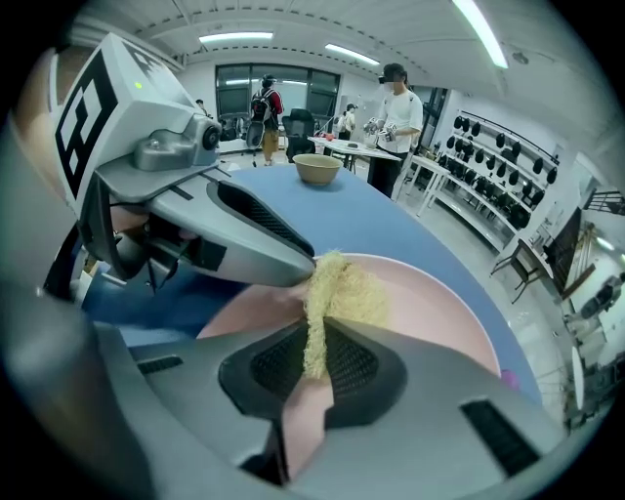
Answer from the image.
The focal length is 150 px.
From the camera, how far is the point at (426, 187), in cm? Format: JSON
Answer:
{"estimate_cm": 265.1}
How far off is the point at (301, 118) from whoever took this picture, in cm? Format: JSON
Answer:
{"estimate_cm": 170.7}
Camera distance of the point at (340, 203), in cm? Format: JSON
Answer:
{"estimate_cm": 27.4}
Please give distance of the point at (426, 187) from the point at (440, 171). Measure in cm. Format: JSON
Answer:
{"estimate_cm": 131.5}
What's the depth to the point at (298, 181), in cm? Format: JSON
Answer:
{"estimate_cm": 33.2}
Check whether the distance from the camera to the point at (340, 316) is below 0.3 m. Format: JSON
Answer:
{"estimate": true}
